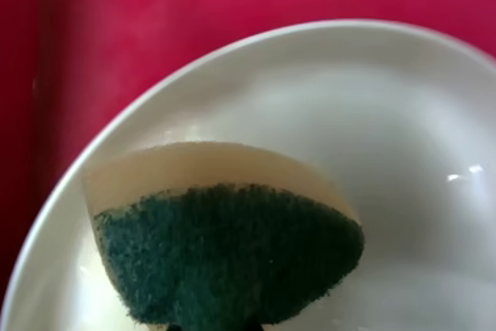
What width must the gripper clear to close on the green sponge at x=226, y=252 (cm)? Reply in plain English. For the green sponge at x=226, y=252, the width is 4.0 cm.
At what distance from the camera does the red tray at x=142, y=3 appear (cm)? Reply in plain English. The red tray at x=142, y=3 is at a depth of 11.7 cm.
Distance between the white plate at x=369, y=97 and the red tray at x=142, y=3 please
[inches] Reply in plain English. The straight-line distance between the white plate at x=369, y=97 and the red tray at x=142, y=3 is 2.8 in.
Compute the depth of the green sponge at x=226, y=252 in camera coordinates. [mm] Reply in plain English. The green sponge at x=226, y=252 is at a depth of 78 mm.
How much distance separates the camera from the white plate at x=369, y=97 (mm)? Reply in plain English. From the viewpoint of this photo, the white plate at x=369, y=97 is 128 mm away.
